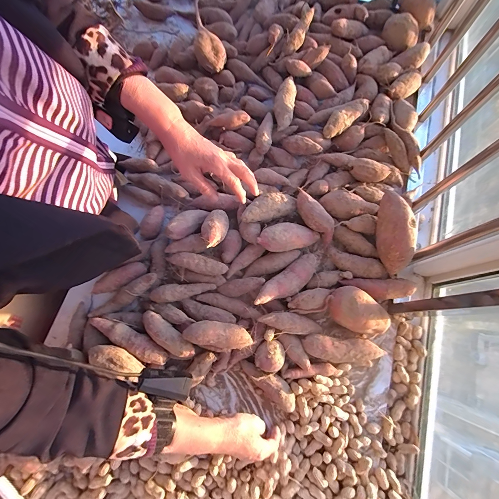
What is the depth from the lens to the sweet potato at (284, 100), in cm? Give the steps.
Edges: (289, 76), (280, 131)
Actual size parallel to the image plane ≈ 13.6 cm
Apparent size = √((289 − 280)² + (131 − 76)²) = 56 px
Focal length ≈ 260 px
Distance from the camera = focal length × actual size ÷ apparent size = 260 × 13.6 ÷ 56 = 63.1 cm
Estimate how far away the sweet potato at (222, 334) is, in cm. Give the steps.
Edges: (183, 331), (253, 342)
Actual size parallel to the image plane ≈ 13.0 cm
Apparent size = √((253 − 183)² + (342 − 331)²) = 71 px
Distance from the camera = focal length × actual size ÷ apparent size = 260 × 13.0 ÷ 71 = 47.6 cm
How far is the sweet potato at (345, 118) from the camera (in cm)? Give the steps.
Edges: (323, 135), (367, 100)
Actual size parallel to the image plane ≈ 13.5 cm
Apparent size = √((367 − 323)² + (135 − 100)²) = 56 px
Distance from the camera = focal length × actual size ÷ apparent size = 260 × 13.5 ÷ 56 = 62.7 cm
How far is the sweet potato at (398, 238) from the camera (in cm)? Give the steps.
Edges: (393, 190), (393, 276)
Actual size parallel to the image plane ≈ 16.8 cm
Apparent size = 276 − 190 = 86 px
Distance from the camera = focal length × actual size ÷ apparent size = 260 × 16.8 ÷ 86 = 50.8 cm
